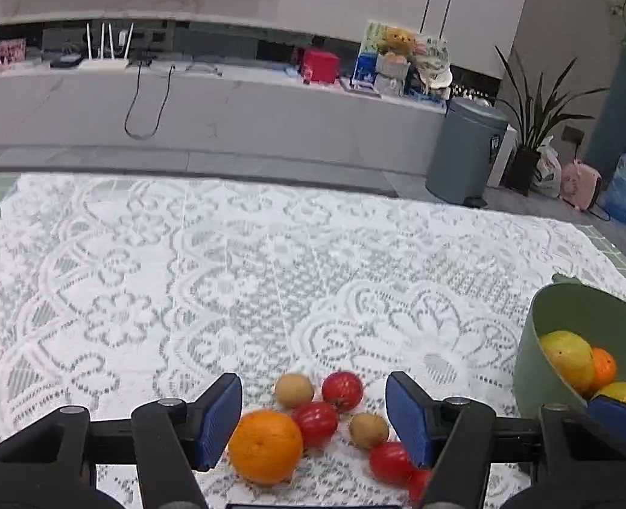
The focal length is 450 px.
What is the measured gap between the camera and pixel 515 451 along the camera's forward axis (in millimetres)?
88

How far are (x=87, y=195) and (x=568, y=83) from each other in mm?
2396

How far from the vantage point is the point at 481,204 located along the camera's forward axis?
1.74 meters

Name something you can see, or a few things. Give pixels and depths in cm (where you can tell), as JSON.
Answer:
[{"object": "olive-green round plastic bowl", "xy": [584, 307], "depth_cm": 37.7}, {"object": "white lace tablecloth", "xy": [190, 265]}, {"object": "round orange", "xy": [266, 446], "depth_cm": 24.1}]

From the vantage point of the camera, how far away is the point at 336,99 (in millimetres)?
1701

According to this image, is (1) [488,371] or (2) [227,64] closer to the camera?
(1) [488,371]

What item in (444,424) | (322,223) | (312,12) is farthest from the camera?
(312,12)

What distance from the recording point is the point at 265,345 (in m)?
0.36

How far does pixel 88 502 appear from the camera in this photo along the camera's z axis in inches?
2.22

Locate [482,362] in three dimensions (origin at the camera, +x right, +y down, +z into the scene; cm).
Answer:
(15.6, 9.8, 38.5)

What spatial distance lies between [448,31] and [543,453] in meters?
2.15

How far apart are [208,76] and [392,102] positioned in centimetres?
73.2

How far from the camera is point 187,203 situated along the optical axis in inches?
20.70

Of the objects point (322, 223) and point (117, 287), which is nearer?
point (117, 287)

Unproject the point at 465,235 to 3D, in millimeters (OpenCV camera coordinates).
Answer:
(211, -28, 597)

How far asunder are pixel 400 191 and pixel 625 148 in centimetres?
173.7

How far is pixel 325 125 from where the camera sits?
1.75 meters

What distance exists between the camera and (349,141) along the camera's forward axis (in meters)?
1.81
